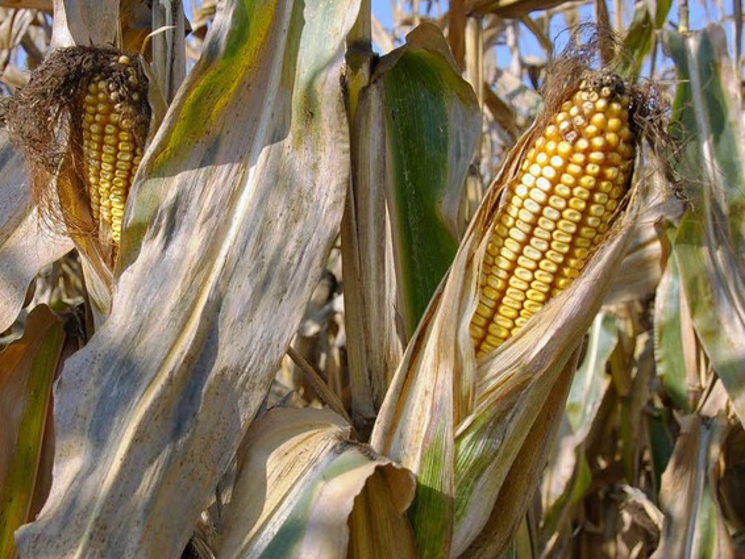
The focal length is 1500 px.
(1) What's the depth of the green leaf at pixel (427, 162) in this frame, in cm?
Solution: It's roughly 77.1cm from the lens.
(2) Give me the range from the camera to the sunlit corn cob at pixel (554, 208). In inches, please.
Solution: That's 26.3in.
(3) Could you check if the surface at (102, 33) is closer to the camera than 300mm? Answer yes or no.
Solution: No
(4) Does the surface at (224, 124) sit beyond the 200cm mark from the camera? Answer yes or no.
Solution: No
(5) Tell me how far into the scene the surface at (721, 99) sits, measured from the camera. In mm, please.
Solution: Roughly 962mm from the viewpoint.
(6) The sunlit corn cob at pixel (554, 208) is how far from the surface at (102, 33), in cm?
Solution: They're about 28.9cm apart.
